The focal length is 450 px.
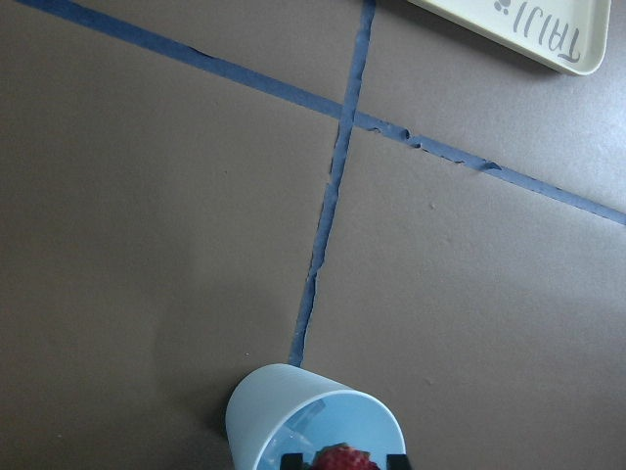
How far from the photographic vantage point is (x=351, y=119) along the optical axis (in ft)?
0.968

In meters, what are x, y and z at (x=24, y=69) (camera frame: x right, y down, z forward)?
(-0.140, -0.082, 0.219)

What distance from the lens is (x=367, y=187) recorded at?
11.84 inches

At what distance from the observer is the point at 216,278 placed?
260 mm

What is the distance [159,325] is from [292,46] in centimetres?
18.1

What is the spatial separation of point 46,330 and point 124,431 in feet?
0.220

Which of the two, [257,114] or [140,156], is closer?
[140,156]

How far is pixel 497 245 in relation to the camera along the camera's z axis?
0.350 metres

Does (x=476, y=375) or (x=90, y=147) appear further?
(x=476, y=375)

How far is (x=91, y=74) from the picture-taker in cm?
23.2

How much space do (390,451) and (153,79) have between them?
22.7 centimetres

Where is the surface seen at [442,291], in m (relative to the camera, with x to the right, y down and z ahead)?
(0.093, 0.039, 0.329)

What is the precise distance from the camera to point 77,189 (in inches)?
9.06

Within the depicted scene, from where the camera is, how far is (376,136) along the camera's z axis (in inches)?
11.93

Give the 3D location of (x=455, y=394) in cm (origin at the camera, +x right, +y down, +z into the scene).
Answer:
(10.5, 11.6, 33.6)

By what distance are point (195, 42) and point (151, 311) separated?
0.493 feet

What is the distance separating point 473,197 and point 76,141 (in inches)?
10.39

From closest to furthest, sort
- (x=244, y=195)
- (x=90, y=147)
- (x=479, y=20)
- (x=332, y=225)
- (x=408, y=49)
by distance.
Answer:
(x=90, y=147), (x=244, y=195), (x=332, y=225), (x=408, y=49), (x=479, y=20)

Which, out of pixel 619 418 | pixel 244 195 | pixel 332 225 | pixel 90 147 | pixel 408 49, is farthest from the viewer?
pixel 619 418

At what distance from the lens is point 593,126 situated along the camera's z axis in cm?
39.6

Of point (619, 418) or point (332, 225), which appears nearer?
point (332, 225)

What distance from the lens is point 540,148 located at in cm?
36.8

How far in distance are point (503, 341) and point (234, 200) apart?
0.238 meters
